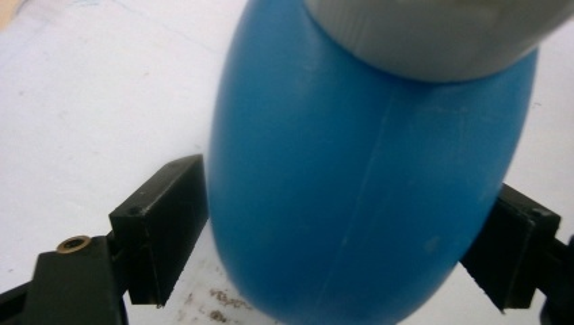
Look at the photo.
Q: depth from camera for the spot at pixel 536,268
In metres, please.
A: 0.07 metres
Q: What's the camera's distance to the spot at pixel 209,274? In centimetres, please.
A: 19 centimetres
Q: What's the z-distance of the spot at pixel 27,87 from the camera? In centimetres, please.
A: 22 centimetres
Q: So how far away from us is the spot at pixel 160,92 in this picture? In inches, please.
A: 9 inches
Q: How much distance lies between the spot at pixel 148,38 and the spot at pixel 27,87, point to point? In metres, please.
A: 0.09 metres
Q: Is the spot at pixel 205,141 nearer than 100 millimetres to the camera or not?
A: No
